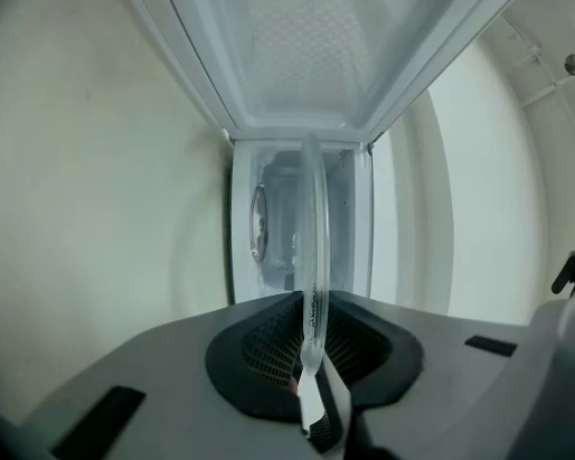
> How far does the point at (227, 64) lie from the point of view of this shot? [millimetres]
113mm
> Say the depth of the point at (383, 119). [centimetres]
17.1cm
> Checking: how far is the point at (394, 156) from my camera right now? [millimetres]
625mm
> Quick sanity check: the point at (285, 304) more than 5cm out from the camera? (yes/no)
yes
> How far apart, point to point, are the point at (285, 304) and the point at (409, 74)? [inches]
8.7in
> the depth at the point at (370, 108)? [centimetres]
15.8cm
